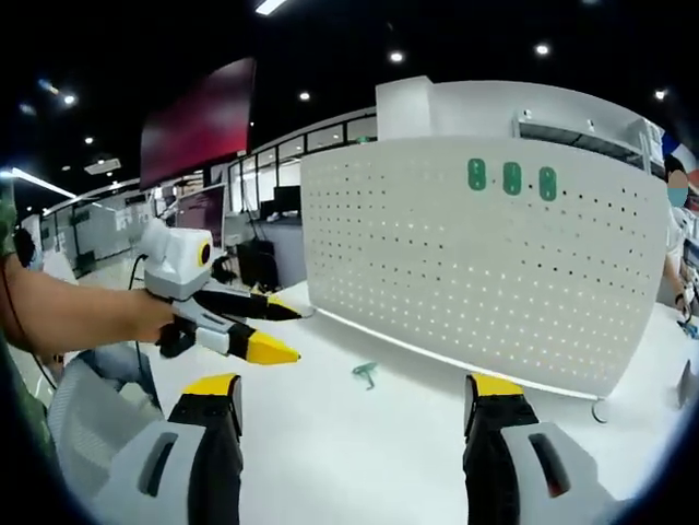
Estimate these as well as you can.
**Point <279, 170> or point <273, 366>, farther from camera?
1: point <273, 366>
2: point <279, 170>**
2

**Let me check the distance from point <279, 170> to point <475, 342>.
1: 5.724 metres
2: 3.662 metres**
1

**Tell me the distance between the camera and point <395, 388>.
1: 0.725 metres
2: 0.217 metres
3: 0.325 metres
4: 0.485 metres**
3

**Could you tell me how far apart point <273, 366> and point <335, 120> really are?
1: 8.272 metres
2: 2.416 metres
3: 4.471 metres**
3

